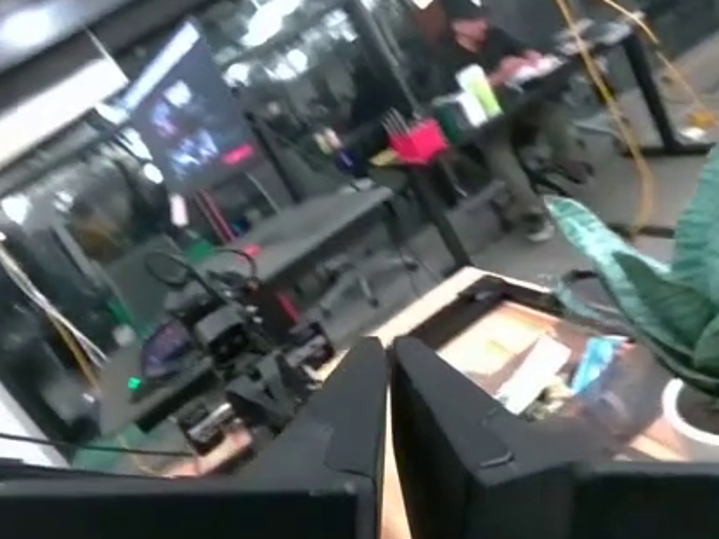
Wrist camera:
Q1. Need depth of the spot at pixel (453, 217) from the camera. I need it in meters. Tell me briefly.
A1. Approximately 4.06 metres.

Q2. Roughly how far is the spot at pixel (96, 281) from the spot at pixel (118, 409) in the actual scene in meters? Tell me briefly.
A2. Around 2.67 metres, point to point.

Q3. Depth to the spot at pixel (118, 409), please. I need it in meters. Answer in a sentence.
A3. The camera is 1.14 metres from the spot at pixel (118, 409).

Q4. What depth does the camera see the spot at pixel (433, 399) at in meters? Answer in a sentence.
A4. The spot at pixel (433, 399) sits about 0.08 metres away.

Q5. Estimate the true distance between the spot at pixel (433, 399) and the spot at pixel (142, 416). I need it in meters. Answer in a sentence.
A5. The distance is about 1.12 metres.

